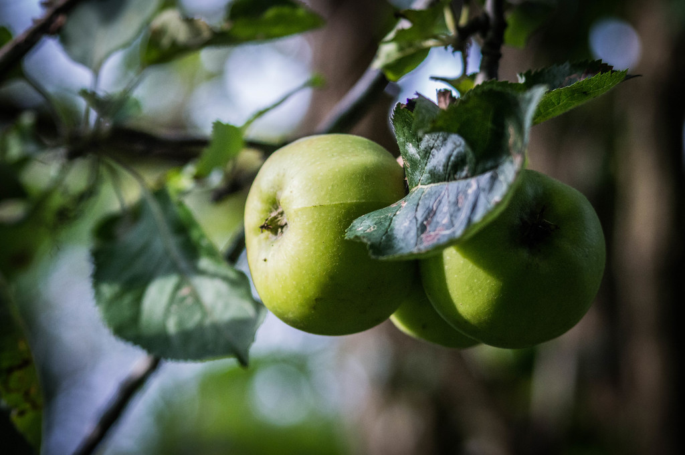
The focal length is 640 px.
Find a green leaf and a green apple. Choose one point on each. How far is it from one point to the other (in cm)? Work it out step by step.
Green leaf: at (451, 170), depth: about 20.2 cm
Green apple: at (316, 235), depth: about 23.2 cm
Offset in the image plane: about 4.9 cm
Depth offset = 23.2 - 20.2 = 3.0 cm
Straight-line distance = sqrt(offset in the image plane^2 + depth offset^2) = sqrt(4.9^2 + 3.0^2) = 5.7 cm
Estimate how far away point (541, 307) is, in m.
0.224
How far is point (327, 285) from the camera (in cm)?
23.2
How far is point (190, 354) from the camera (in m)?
0.275
